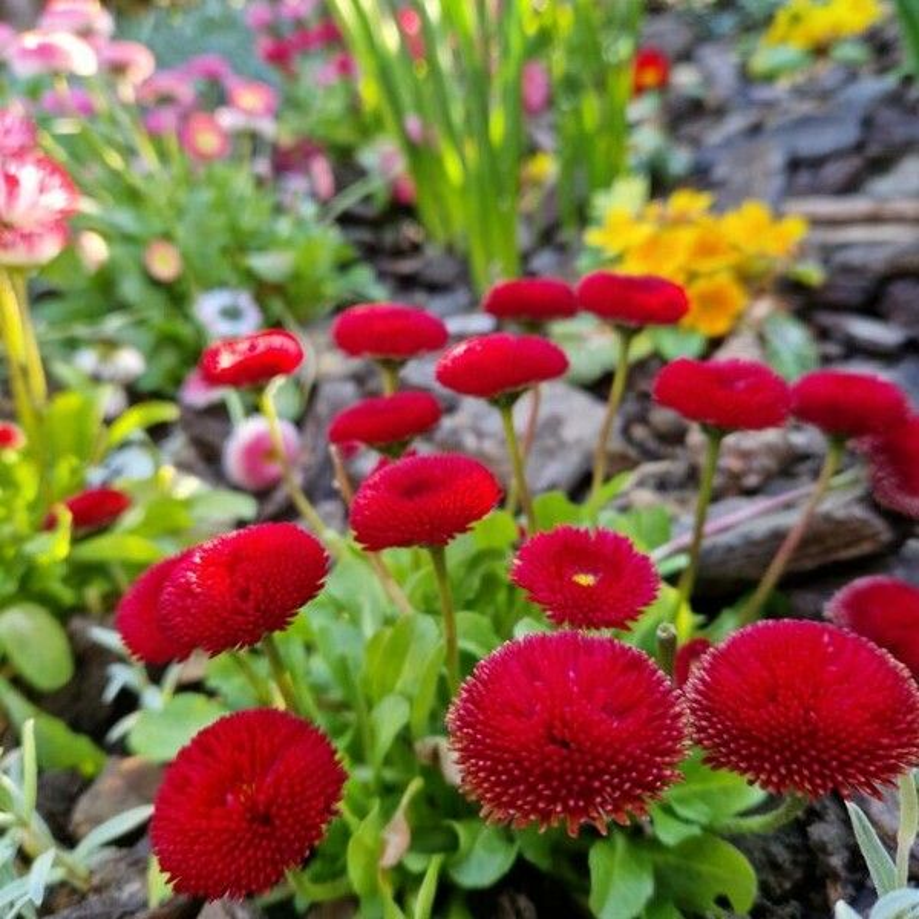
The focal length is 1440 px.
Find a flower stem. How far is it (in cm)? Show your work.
Pixel: (697, 532)
Opposite edges: (680, 639), (716, 429)
Apparent span = sqrt((716 - 680)^2 + (639 - 429)^2) = 213 px
Real span: about 5.4 cm
Depth = focal length * real span / apparent span = 1440 * 5.4 / 213 = 36.5 cm
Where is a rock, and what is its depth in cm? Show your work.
Pixel: (815, 550)
Opposite edges: (700, 565), (884, 520)
Apparent span = sqrt((884 - 700)^2 + (565 - 520)^2) = 189 px
Real span: about 5.4 cm
Depth = focal length * real span / apparent span = 1440 * 5.4 / 189 = 41.1 cm
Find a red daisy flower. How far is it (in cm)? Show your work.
Pixel: (567, 732)
Opposite edges: (451, 735), (680, 729)
Apparent span = sqrt((680 - 451)^2 + (735 - 729)^2) = 229 px
Real span: about 4.2 cm
Depth = focal length * real span / apparent span = 1440 * 4.2 / 229 = 26.4 cm
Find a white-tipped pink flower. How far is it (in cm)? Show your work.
Pixel: (51, 55)
Opposite edges: (8, 52), (97, 58)
Apparent span = sqrt((97 - 8)^2 + (58 - 52)^2) = 89 px
Real span: about 3.7 cm
Depth = focal length * real span / apparent span = 1440 * 3.7 / 89 = 59.9 cm
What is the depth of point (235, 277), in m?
0.68
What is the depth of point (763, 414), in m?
0.33
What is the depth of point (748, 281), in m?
0.59
